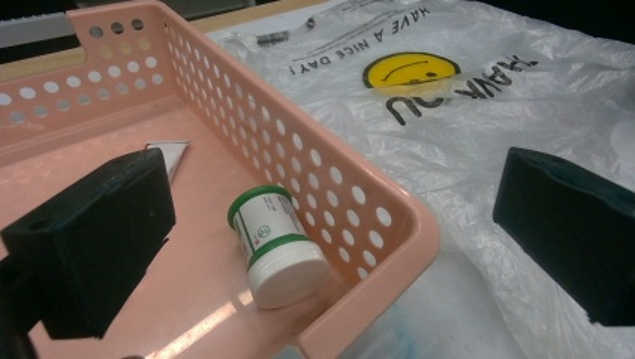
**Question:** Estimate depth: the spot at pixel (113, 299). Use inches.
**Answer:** I'd say 2.4 inches.

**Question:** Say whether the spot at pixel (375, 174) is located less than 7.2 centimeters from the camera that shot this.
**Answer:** No

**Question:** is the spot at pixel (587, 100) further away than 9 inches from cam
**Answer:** Yes

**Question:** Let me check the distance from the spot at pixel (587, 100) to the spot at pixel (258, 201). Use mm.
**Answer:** About 354 millimeters, straight-line.

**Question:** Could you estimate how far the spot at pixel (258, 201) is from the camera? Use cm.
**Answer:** About 17.6 centimeters from the camera.

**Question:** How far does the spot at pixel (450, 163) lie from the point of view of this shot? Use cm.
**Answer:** I'd estimate 25.6 centimeters.

